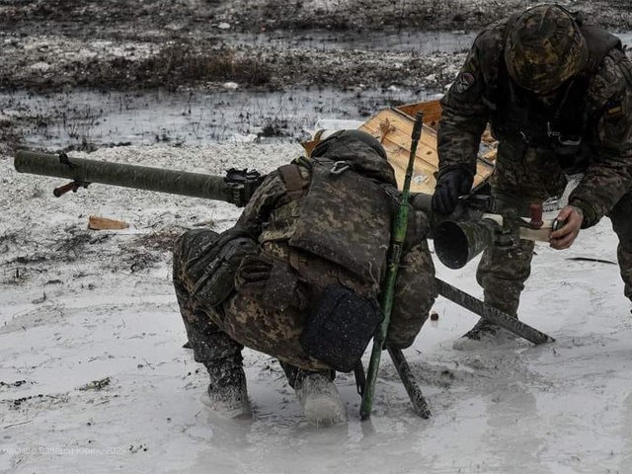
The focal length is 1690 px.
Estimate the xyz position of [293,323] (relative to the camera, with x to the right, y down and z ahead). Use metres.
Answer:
(-0.09, 0.34, 6.57)

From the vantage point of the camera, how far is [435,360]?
8.53m

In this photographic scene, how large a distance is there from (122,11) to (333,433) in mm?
30420

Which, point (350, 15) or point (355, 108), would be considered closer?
point (355, 108)

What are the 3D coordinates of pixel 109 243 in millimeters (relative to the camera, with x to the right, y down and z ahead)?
(-1574, 49, 12826)

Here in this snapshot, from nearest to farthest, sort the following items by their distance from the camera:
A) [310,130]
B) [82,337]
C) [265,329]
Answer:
[265,329] < [82,337] < [310,130]

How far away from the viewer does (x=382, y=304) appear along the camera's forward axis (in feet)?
22.3

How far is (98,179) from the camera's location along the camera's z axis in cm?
919

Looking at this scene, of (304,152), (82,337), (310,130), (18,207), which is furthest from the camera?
(310,130)

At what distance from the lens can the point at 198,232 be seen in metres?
7.19

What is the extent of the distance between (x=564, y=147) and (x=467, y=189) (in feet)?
1.84

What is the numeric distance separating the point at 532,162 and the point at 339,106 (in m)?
15.0

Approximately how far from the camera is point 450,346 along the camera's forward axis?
9.12m

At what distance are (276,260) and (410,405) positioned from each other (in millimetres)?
1191

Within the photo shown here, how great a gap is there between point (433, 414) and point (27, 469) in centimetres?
179

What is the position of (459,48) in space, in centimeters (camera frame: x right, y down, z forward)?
(263, -344, 3080)

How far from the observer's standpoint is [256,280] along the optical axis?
6563 mm

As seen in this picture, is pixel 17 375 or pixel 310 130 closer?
pixel 17 375

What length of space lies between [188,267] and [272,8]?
29972 millimetres

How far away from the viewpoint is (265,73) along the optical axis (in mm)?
26427

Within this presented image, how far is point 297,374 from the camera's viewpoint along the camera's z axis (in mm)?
6995

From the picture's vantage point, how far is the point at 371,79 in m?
26.5

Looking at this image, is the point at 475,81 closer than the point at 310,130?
Yes
